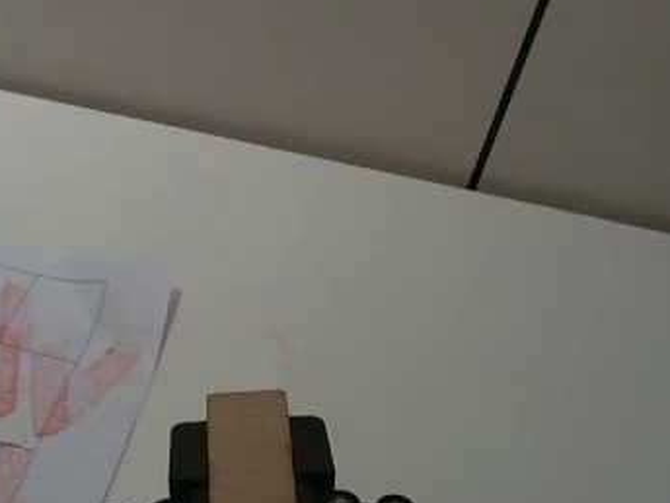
The distance between the lens and the spot at pixel <643, 98> is 34.2 cm.
In this photo, of the spot at pixel <281, 451> and the spot at pixel <468, 369>, the one closer to the camera is the spot at pixel <281, 451>.
The estimated depth of the spot at pixel <41, 112> from the camera is 37.7 cm.
The estimated distance from the spot at pixel <281, 451> to the spot at pixel <567, 114> is 24.8 cm.
Measured from the camera, the spot at pixel <624, 188> is 37.3 cm away.
From the lens, the spot at pixel <567, 114> is about 35.3 cm away.
Relative to the camera, the spot at pixel <524, 205> sits at a depth of 37.3 cm.
